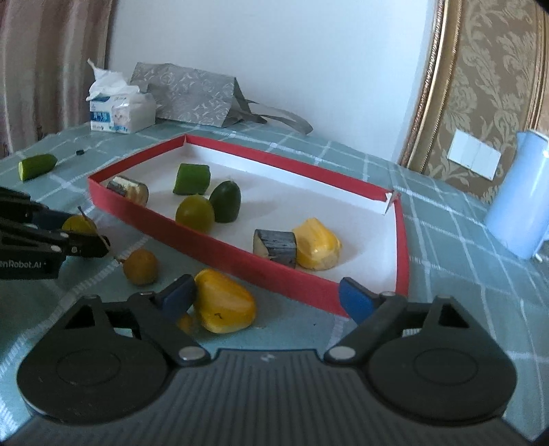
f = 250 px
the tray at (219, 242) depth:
181 mm
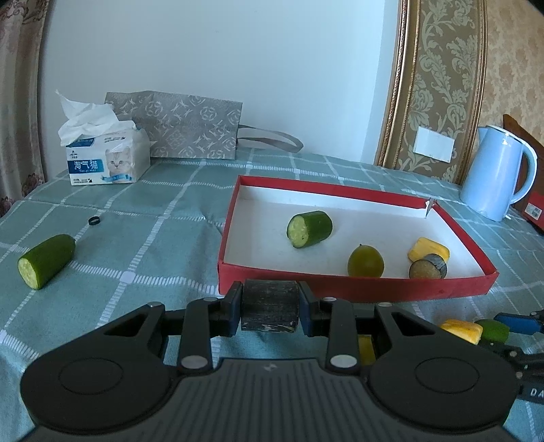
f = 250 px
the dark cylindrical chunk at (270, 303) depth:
131 mm
